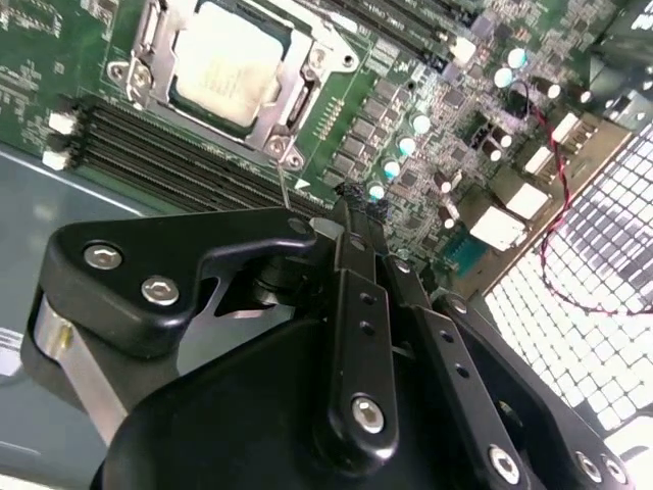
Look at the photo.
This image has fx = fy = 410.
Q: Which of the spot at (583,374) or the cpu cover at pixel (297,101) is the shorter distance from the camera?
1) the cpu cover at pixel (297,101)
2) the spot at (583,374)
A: 2
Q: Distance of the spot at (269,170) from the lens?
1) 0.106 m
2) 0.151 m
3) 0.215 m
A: 3
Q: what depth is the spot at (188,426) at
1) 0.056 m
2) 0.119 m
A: 1
